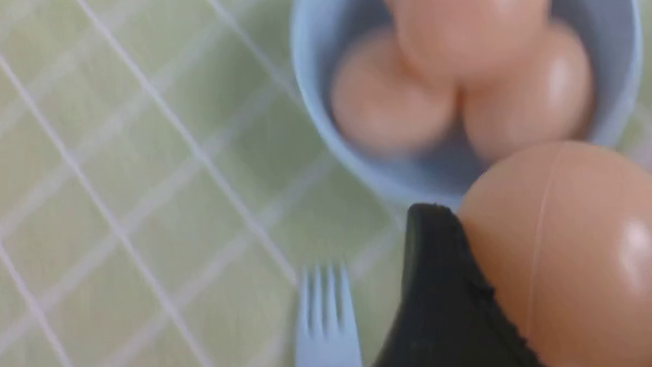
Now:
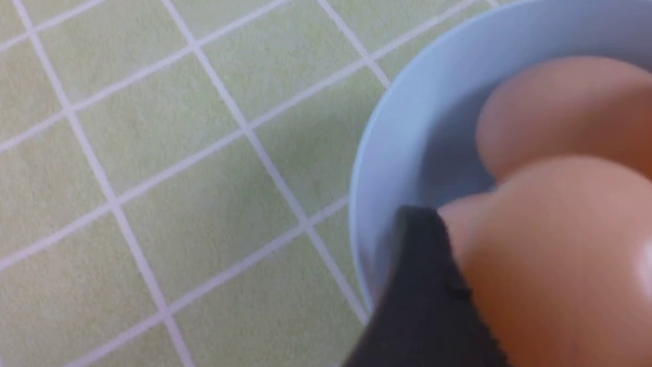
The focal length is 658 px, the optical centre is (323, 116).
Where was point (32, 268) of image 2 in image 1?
[114, 139]
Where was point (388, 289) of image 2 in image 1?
on the gripper
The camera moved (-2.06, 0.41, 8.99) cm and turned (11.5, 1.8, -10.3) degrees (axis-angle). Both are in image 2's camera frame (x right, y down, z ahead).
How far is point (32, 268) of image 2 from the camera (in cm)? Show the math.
In image 1: (114, 139)
Lens distortion: small
Corrected for the turn = (114, 139) rotated by (-11.5, -1.8, 10.3) degrees = (73, 233)
Parallax in x = 73 - 32 = 41 px
Pixels from centre = 73 - 323 = -250 px
Depth = (focal length * move right - pixels from centre * move ahead) / parallax = (658 * (-2.06) - (-250) * 8.99) / 41 = (-1355.48 - (-2247.5)) / 41 = 892.02 / 41 = 21.8 cm
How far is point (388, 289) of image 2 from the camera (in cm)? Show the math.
In image 1: it moves with the camera, so can't triangulate
Depth by eye ~ 8.6 cm
